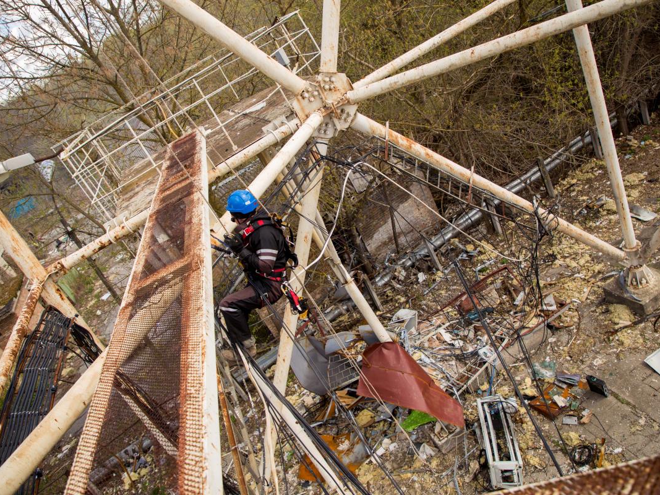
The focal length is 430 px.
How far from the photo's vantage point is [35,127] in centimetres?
1233

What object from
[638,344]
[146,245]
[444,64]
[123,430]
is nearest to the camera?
[123,430]

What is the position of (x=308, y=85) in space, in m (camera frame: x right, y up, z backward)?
(-0.26, 2.00, -5.27)

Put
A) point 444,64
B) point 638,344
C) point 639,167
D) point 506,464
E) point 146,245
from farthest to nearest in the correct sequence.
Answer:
point 639,167 > point 638,344 > point 506,464 > point 444,64 > point 146,245

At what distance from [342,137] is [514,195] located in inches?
246

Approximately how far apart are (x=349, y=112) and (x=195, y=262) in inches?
129

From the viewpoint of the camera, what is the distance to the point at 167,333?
2.64 meters

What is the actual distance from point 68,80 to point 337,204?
8.08 meters

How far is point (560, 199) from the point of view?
11.4m

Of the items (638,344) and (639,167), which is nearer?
(638,344)

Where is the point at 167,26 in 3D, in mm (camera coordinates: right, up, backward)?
(-5031, 6868, -13255)

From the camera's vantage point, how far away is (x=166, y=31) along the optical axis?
12435 mm

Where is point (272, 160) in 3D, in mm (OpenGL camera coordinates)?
(-616, 931, -4574)

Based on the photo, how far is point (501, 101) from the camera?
11636mm

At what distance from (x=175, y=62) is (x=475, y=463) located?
12346 millimetres

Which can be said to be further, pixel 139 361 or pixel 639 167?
pixel 639 167

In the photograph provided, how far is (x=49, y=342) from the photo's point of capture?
18.0 ft

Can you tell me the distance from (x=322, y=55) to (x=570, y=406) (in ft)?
20.1

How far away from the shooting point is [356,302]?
7012mm

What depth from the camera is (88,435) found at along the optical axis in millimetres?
2183

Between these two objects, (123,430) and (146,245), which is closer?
(123,430)

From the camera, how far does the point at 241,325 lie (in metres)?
4.67

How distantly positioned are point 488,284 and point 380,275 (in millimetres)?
3030
